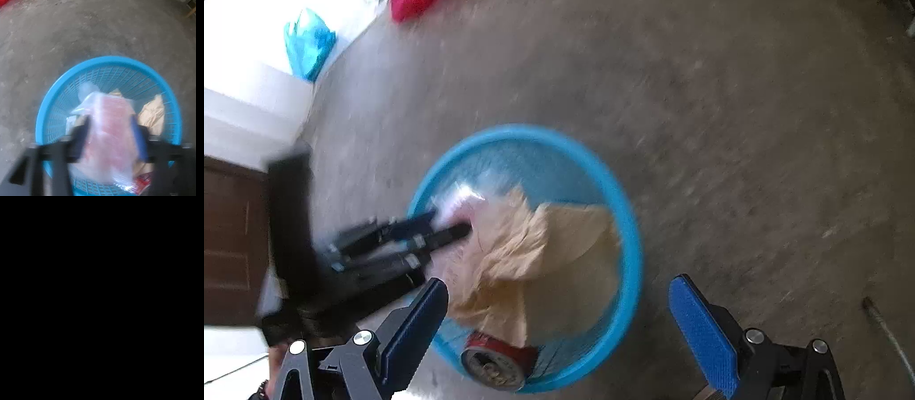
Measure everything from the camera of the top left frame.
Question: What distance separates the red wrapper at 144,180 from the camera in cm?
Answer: 11.6 cm

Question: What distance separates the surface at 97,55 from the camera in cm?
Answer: 40.7 cm

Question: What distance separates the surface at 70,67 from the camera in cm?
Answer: 37.6 cm

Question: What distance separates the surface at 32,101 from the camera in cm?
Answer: 32.9 cm

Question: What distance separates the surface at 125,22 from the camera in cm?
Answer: 48.0 cm

